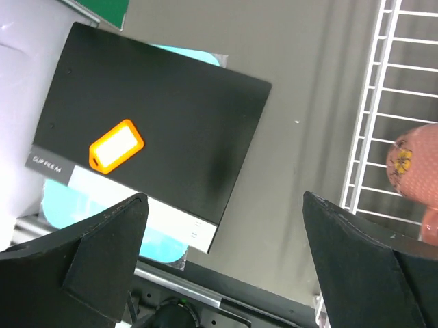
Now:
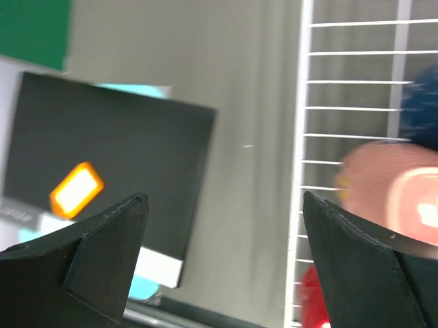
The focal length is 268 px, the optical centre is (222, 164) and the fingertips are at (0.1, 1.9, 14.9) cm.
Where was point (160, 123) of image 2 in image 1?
[211, 89]
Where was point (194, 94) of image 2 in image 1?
[250, 66]
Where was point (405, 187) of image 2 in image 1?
out of view
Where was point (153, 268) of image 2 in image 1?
[186, 230]
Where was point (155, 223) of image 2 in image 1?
[194, 187]
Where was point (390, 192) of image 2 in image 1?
out of view
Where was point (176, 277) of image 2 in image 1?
[210, 242]
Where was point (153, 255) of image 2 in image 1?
[187, 218]
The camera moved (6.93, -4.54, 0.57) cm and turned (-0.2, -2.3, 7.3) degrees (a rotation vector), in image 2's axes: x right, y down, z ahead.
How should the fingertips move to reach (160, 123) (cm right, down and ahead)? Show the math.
In image 1: (211, 89)
Lens distortion: small
Without the rotation = (211, 89) rotated by (0.2, 2.3, -7.3) degrees = (212, 89)
Parallax in x = 212 - 160 = 52 px
Pixels from centre = 212 - 222 = -10 px
Depth = (focal length × move right - pixels from centre × move ahead) / parallax = (268 × 6.93 - (-10) × 0.57) / 52 = (1857.24 - (-5.7)) / 52 = 1862.94 / 52 = 35.8 cm
Right of the camera = (x - centre x) × depth / focal length = (160 - 222) × 35.8 / 268 = -8.3 cm
Down from the camera = (y - centre y) × depth / focal length = (123 - 164) × 35.8 / 268 = -5.5 cm
Offset = (right, down, depth) - fingertips = (-8.3, -5.5, 35.8) - (0.1, 1.9, 14.9) = (-8.4, -7.4, 20.9) cm
Between the fingers? no
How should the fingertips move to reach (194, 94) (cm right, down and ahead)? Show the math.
In image 1: (250, 66)
Lens distortion: small
Without the rotation = (250, 66) rotated by (0.2, 2.3, -7.3) degrees = (248, 61)
Parallax in x = 248 - 194 = 54 px
Pixels from centre = 248 - 222 = 26 px
Depth = (focal length × move right - pixels from centre × move ahead) / parallax = (268 × 6.93 - 26 × 0.57) / 54 = (1857.24 - 14.82) / 54 = 1842.42 / 54 = 34.1 cm
Right of the camera = (x - centre x) × depth / focal length = (194 - 222) × 34.1 / 268 = -3.6 cm
Down from the camera = (y - centre y) × depth / focal length = (94 - 164) × 34.1 / 268 = -8.9 cm
Offset = (right, down, depth) - fingertips = (-3.6, -8.9, 34.1) - (0.1, 1.9, 14.9) = (-3.7, -10.8, 19.2) cm
Between the fingers? no
